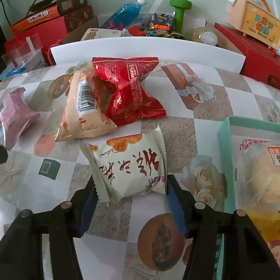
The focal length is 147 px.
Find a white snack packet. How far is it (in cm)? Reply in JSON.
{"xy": [128, 163], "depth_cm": 11.4}
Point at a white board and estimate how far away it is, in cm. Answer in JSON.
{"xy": [145, 46], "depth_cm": 22.4}
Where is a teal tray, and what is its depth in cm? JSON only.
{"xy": [224, 137], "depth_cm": 12.5}
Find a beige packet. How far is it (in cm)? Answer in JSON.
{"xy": [83, 111], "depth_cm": 12.8}
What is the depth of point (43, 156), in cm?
14.4
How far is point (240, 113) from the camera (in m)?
0.157
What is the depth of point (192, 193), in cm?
11.7
